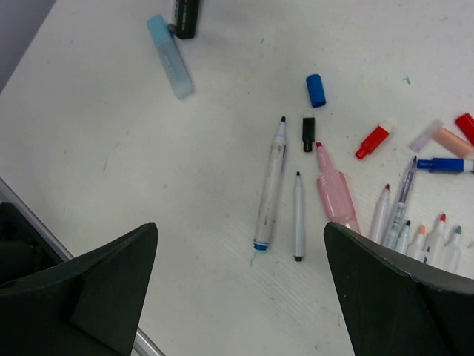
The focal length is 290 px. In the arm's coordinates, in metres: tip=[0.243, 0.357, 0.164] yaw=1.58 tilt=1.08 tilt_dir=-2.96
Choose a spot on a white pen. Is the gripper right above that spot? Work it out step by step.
White pen: pixel (270, 194)
Going straight down, the gripper lands at: (290, 226)
Offset right in the picture ≈ -0.018 m
Offset up in the picture ≈ 0.031 m
Picture right, in the arm's axes = (cos(yaw), sin(yaw)) = (cos(1.58), sin(1.58)) = (-0.009, 1.000)
Picture up, in the arm's axes = (-sin(yaw), cos(yaw)) = (-1.000, -0.009)
Move = offset right × picture right + offset up × picture up = -0.018 × (-0.009, 1.000) + 0.031 × (-1.000, -0.009) = (-0.031, -0.018) m
Target = tip + move = (0.243, 0.357) + (-0.031, -0.018) = (0.212, 0.339) m
Distance to move = √((-0.031)² + (-0.018)²) = 0.036 m
Lined up (within 0.02 m)? 0.036 ≥ 0.02, so no
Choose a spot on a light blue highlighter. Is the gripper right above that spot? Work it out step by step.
Light blue highlighter: pixel (172, 61)
Going straight down, the gripper lands at: (290, 226)
Offset right in the picture ≈ -0.133 m
Offset up in the picture ≈ 0.197 m
Picture right, in the arm's axes = (cos(yaw), sin(yaw)) = (cos(1.58), sin(1.58)) = (-0.009, 1.000)
Picture up, in the arm's axes = (-sin(yaw), cos(yaw)) = (-1.000, -0.009)
Move = offset right × picture right + offset up × picture up = -0.133 × (-0.009, 1.000) + 0.197 × (-1.000, -0.009) = (-0.196, -0.135) m
Target = tip + move = (0.243, 0.357) + (-0.196, -0.135) = (0.047, 0.222) m
Distance to move = √((-0.196)² + (-0.135)²) = 0.238 m
Lined up (within 0.02 m)? 0.238 ≥ 0.02, so no
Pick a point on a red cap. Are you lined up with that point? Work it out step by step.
Red cap: pixel (463, 125)
Going straight down, the gripper lands at: (290, 226)
Offset right in the picture ≈ 0.156 m
Offset up in the picture ≈ 0.085 m
Picture right, in the arm's axes = (cos(yaw), sin(yaw)) = (cos(1.58), sin(1.58)) = (-0.009, 1.000)
Picture up, in the arm's axes = (-sin(yaw), cos(yaw)) = (-1.000, -0.009)
Move = offset right × picture right + offset up × picture up = 0.156 × (-0.009, 1.000) + 0.085 × (-1.000, -0.009) = (-0.086, 0.155) m
Target = tip + move = (0.243, 0.357) + (-0.086, 0.155) = (0.157, 0.512) m
Distance to move = √((-0.086)² + 0.155²) = 0.177 m
Lined up (within 0.02 m)? 0.177 ≥ 0.02, so no
